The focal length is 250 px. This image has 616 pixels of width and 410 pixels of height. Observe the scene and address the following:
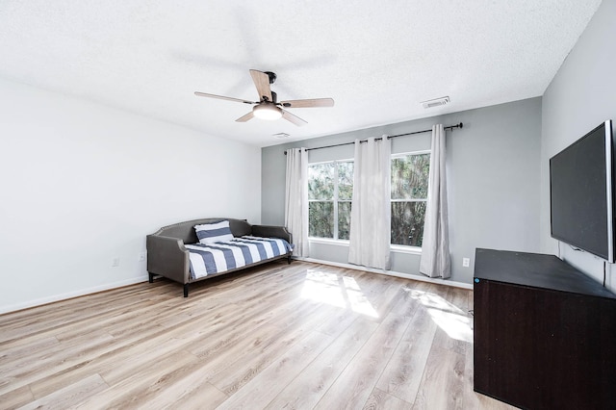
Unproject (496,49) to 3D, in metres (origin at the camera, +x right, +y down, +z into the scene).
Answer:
(1.61, -1.33, 2.13)

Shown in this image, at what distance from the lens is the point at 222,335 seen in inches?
88.9

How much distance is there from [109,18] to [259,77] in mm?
1106

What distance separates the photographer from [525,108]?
314cm

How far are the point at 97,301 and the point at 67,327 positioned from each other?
2.26ft

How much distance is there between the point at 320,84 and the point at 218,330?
8.99 feet

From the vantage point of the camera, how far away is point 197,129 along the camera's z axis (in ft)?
14.7

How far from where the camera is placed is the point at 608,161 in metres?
1.31

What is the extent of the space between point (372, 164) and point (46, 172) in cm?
440

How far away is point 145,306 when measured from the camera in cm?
288

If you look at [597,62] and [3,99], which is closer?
[597,62]

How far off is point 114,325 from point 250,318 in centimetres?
130

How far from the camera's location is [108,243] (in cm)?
343

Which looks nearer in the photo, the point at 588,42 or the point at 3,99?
the point at 588,42

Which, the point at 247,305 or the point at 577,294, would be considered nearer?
the point at 577,294

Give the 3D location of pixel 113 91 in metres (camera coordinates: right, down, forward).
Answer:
(-2.34, -1.36, 2.98)

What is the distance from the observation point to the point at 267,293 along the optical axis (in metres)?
3.32

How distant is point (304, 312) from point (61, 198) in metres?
3.25

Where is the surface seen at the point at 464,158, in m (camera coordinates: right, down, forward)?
(2.22, -0.66, 3.53)

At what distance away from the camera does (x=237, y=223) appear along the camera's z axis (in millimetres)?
5148

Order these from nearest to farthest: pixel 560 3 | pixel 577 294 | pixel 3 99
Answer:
pixel 577 294 → pixel 560 3 → pixel 3 99

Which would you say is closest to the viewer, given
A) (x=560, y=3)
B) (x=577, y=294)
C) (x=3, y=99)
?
(x=577, y=294)

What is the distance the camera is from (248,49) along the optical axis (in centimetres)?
213
